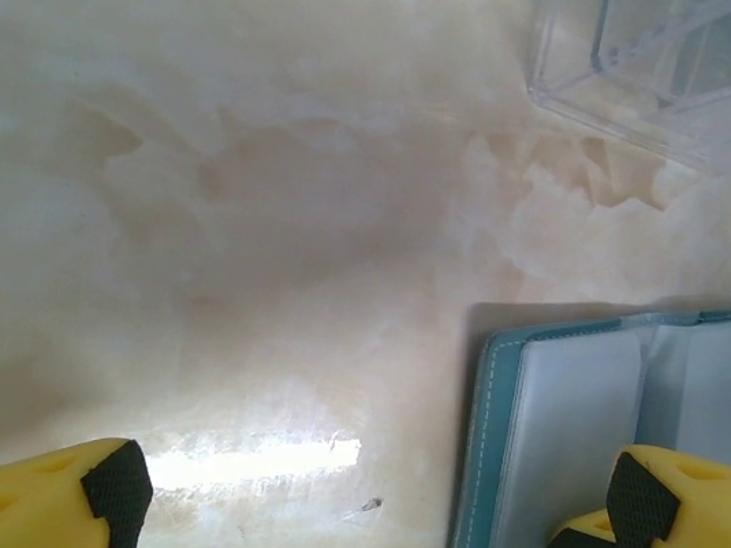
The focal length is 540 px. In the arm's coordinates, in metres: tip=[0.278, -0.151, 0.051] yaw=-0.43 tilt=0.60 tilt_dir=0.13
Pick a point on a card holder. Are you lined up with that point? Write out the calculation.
Card holder: at (627, 418)
Spot straight below the gripper: (293, 395)
Error right in the picture ~ 0.111 m
Error up in the picture ~ -0.025 m
Picture right, in the arm's axes = (cos(yaw), sin(yaw)) = (cos(-0.43), sin(-0.43)) = (0.909, -0.417)
Picture up, in the arm's axes = (-sin(yaw), cos(yaw)) = (0.417, 0.909)
Move = error right * picture right + error up * picture up = 0.111 * (0.909, -0.417) + (-0.025) * (0.417, 0.909) = (0.090, -0.069) m
New position = tip + move = (0.278, -0.151) + (0.090, -0.069) = (0.368, -0.220) m
Length of the move = sqrt(0.090**2 + (-0.069)**2) = 0.113 m
Lined up (within 0.02 m)? 0.113 >= 0.02, so no
